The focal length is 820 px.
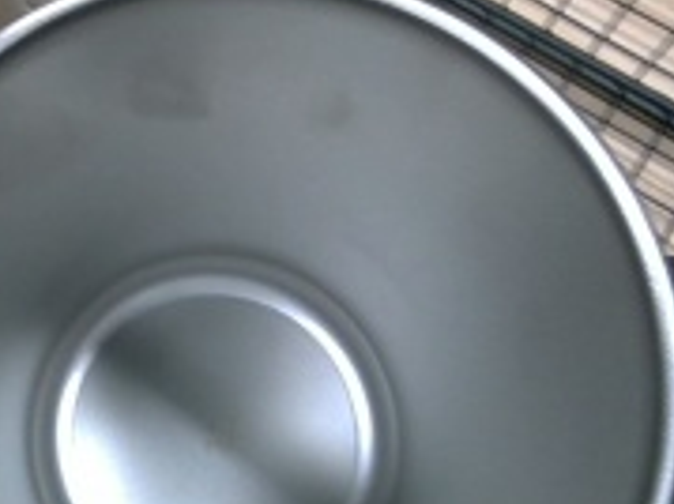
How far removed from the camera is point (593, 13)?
0.241 meters

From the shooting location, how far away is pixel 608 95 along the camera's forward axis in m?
0.230

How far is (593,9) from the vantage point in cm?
24.2

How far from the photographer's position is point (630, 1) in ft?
0.734

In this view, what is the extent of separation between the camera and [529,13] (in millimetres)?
237

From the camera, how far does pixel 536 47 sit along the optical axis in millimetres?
232

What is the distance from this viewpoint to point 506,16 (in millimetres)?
233

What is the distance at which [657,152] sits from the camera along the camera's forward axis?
22.6 cm
